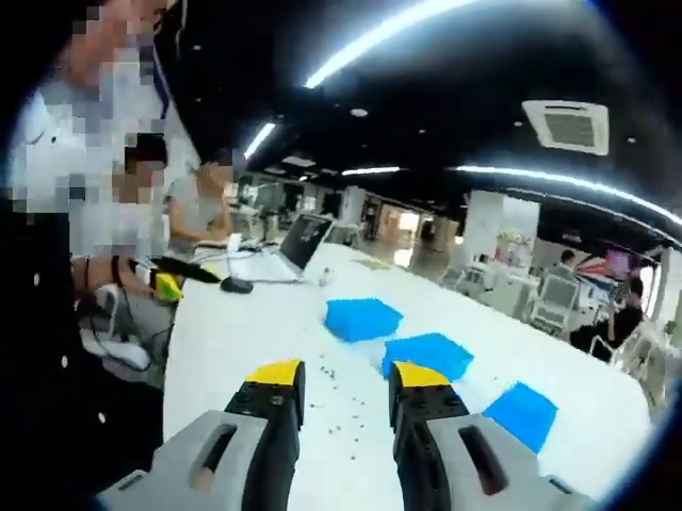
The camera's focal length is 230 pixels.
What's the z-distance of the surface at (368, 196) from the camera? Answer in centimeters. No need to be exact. It's 503 cm away.
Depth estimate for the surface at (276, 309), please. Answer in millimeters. It's roughly 542 mm from the lens.
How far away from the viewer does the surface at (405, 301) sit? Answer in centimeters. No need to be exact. About 80 cm from the camera.
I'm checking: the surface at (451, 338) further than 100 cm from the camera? No.
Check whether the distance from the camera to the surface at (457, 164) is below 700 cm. Yes.
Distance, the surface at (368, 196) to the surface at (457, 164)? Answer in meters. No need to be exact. ~2.17 m
